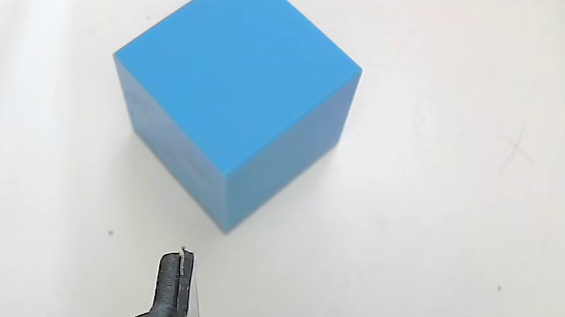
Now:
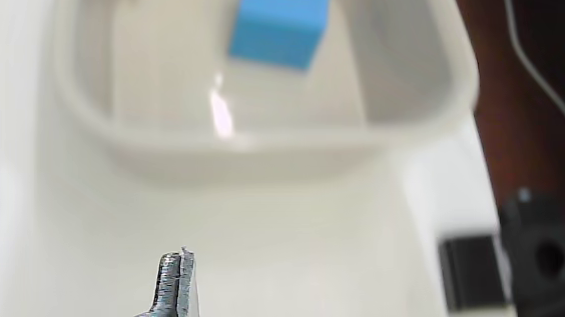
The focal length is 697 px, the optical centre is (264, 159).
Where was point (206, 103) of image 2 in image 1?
out of view
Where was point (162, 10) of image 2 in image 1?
out of view
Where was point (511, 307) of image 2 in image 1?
out of view
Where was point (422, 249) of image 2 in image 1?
out of view
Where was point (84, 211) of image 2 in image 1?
out of view
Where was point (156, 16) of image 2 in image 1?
out of view
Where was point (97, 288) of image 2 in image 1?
out of view
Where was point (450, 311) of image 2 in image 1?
out of view
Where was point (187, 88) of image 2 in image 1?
out of view
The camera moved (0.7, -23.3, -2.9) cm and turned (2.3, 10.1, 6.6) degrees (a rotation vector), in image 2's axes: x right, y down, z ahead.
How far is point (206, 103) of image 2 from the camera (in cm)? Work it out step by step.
Match in image 1: out of view, so can't triangulate
Depth by eye ~ 40.0 cm
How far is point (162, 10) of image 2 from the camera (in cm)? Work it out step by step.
Match in image 1: out of view, so can't triangulate
Depth by eye ~ 42.8 cm
